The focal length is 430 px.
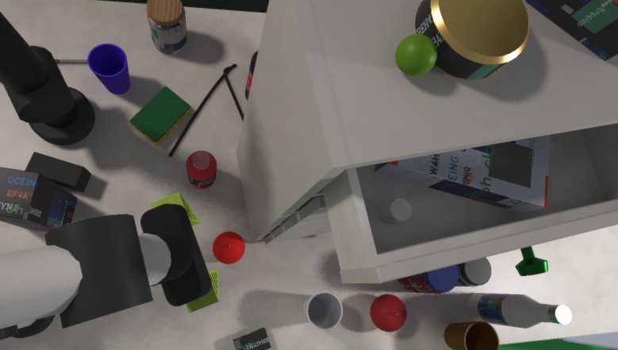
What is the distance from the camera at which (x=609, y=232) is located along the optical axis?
1048mm

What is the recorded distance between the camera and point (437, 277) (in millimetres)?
784

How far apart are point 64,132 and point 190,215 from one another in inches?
17.61

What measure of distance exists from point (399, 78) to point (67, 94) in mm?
566

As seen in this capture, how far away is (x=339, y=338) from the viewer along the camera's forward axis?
84.5 cm

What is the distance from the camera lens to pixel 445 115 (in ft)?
1.124

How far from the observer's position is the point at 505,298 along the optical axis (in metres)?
0.815

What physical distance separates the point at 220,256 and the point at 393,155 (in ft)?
1.770

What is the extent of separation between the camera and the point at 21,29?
2.791 feet

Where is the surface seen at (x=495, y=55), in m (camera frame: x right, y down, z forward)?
(0.139, -0.089, 0.323)

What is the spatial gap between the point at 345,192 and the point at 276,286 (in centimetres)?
53.1

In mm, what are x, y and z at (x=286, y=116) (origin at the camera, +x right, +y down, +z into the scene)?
(-22, -57, 417)

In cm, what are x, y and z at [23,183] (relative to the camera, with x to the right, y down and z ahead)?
(-40.7, 1.2, 61.0)

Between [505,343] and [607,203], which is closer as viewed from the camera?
[607,203]

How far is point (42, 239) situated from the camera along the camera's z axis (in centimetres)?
77.0

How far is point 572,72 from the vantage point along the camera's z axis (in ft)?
1.256

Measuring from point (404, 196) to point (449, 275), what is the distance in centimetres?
41.9

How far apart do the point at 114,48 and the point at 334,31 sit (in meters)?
0.602

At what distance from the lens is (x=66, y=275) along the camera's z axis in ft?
0.913
